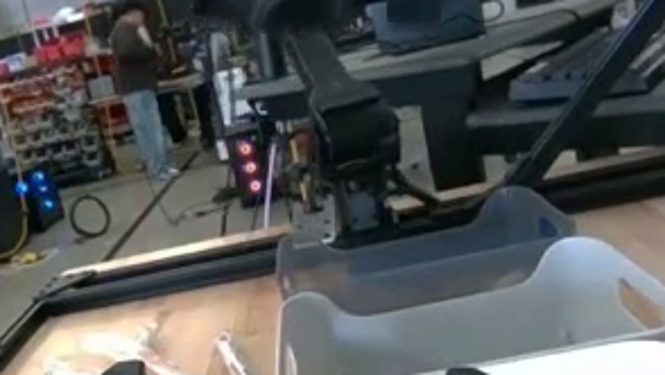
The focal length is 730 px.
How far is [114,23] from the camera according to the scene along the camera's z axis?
4.547 meters

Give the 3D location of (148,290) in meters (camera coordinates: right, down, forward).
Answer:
(-0.192, 0.106, 0.738)

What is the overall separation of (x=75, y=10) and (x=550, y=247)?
4.700 m

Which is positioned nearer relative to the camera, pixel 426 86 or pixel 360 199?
pixel 360 199

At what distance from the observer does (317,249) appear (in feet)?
1.892

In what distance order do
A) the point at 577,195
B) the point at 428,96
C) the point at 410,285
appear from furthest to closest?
the point at 428,96
the point at 577,195
the point at 410,285

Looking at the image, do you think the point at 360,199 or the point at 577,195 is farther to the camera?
the point at 577,195

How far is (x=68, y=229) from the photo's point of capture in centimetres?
371.2

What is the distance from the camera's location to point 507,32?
1047mm

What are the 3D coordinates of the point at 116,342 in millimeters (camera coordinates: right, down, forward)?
(-192, 137, 622)

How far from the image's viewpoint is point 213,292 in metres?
0.686

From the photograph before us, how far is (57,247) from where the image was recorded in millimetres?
3452

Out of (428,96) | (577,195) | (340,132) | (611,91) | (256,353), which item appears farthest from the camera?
(428,96)

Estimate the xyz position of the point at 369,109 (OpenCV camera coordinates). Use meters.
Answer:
(0.028, -0.063, 0.625)

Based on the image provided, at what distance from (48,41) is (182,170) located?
1267 millimetres

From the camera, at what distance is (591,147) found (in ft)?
2.769

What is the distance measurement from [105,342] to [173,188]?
3.403 meters

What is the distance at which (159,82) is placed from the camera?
14.702ft

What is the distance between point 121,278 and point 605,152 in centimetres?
53.6

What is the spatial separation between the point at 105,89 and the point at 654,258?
14.269ft

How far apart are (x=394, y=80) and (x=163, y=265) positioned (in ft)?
1.202

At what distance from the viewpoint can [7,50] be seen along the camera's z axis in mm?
4580

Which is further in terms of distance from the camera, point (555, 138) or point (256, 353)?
point (555, 138)
